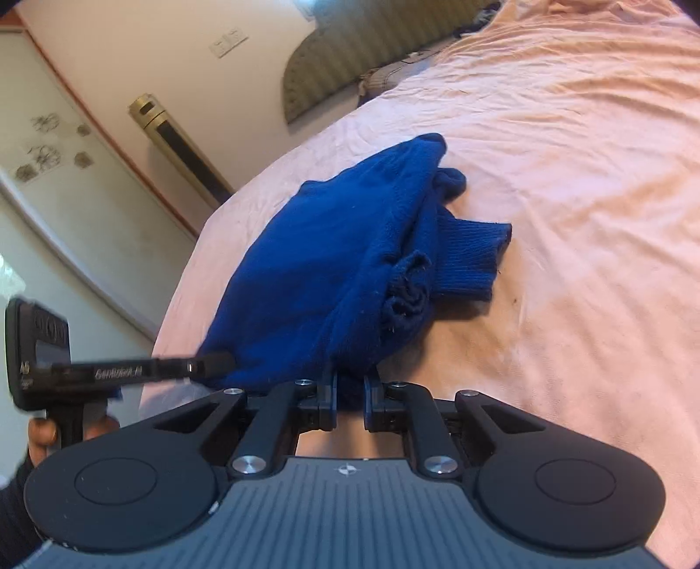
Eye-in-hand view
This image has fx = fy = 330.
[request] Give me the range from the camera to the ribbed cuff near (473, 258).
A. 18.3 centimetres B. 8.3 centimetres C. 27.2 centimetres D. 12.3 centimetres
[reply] A
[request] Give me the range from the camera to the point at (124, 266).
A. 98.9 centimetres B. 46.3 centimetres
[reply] A
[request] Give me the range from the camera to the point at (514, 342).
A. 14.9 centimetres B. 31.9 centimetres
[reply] A
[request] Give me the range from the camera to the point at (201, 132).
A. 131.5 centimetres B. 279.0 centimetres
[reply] A
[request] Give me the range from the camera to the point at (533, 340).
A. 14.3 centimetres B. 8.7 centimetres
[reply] A
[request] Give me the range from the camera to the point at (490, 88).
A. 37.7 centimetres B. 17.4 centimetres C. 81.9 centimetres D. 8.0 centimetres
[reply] A
